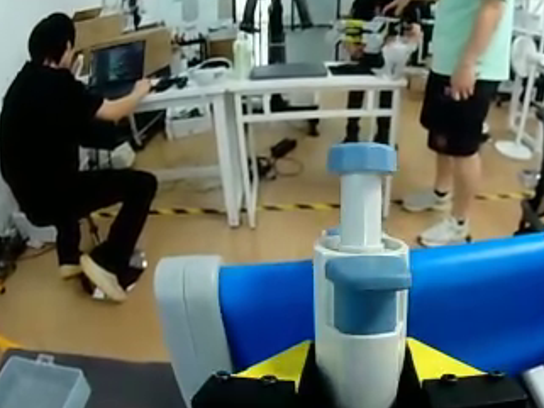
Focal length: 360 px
Prompt: The pipette at 356,344 and the surface at 470,220: which one is nearer to the camera?
Response: the pipette at 356,344

Prompt: Camera-wise, the surface at 375,339 or the surface at 527,210, which is closer?
Response: the surface at 375,339

Prompt: Between the pipette at 356,344 and the surface at 241,210, how far is it? A rough figure will do. Write numbers in words.
Response: one hundred ninety-seven centimetres

